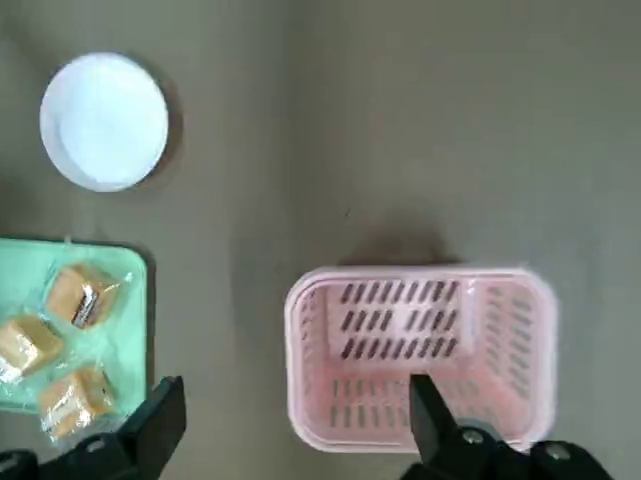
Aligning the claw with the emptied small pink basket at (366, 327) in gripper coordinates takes 70 mm to the right and 113 mm down.
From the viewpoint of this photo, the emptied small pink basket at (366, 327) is 552 mm away.
